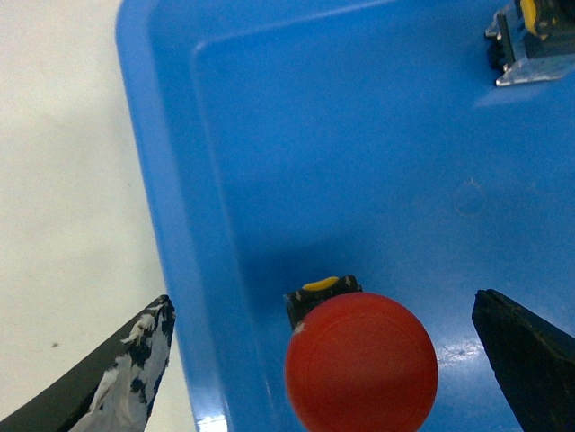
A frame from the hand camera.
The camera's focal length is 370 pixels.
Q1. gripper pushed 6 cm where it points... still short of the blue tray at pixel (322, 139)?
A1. yes

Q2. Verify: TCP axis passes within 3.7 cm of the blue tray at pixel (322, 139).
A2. yes

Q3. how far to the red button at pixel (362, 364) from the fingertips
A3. 20 mm

